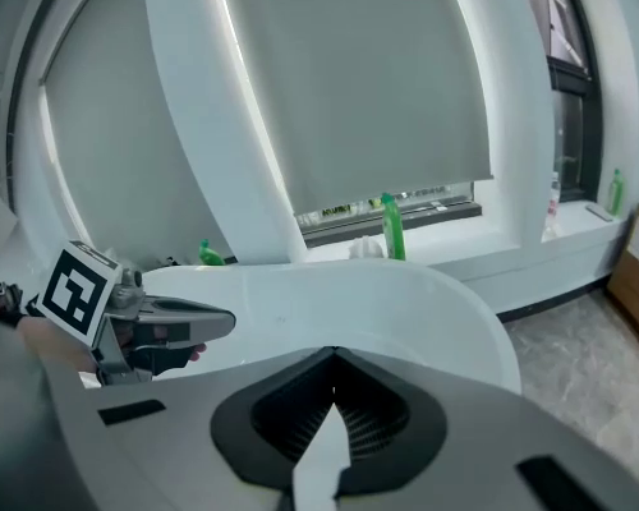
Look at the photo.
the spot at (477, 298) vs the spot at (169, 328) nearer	spot at (169, 328)
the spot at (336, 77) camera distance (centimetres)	46.2
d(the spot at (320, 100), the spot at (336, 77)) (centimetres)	8.9
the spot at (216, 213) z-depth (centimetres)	57.9
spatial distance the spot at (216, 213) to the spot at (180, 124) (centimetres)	29.7
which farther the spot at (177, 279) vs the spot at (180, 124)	spot at (177, 279)
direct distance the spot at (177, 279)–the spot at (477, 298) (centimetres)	91.5
